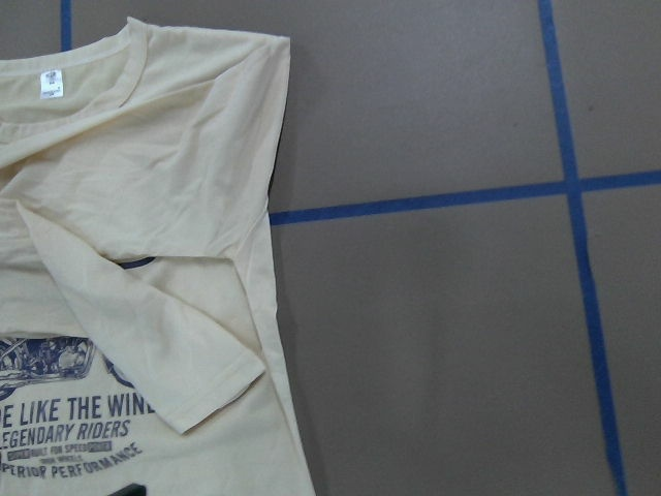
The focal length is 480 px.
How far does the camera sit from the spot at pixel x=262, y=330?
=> 13.9 in
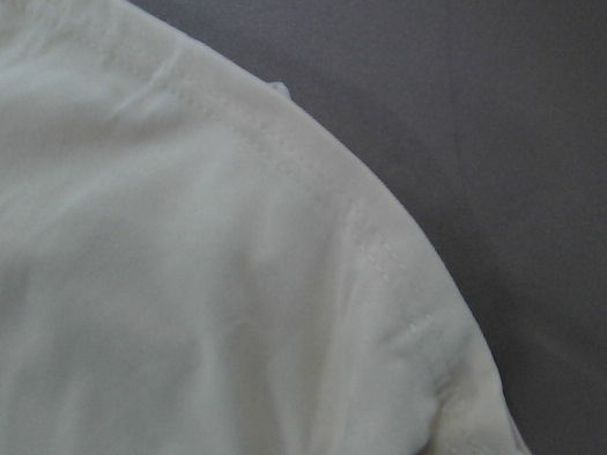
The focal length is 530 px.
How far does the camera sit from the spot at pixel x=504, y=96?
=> 6.5 in
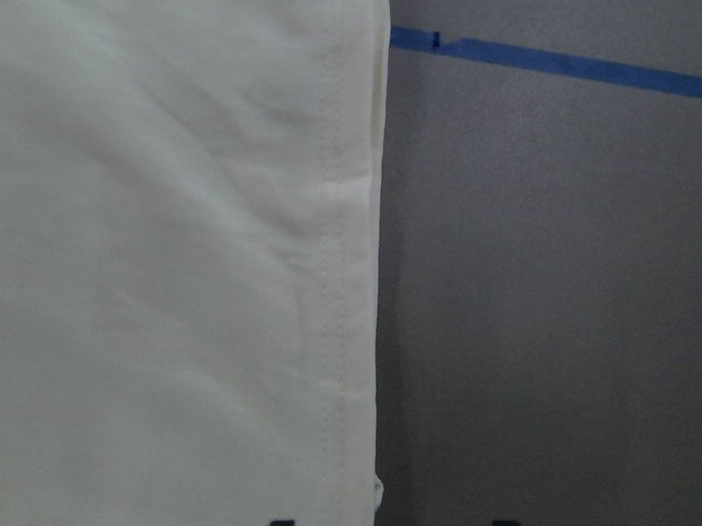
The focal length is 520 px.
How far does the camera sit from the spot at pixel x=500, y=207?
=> 8.2 in
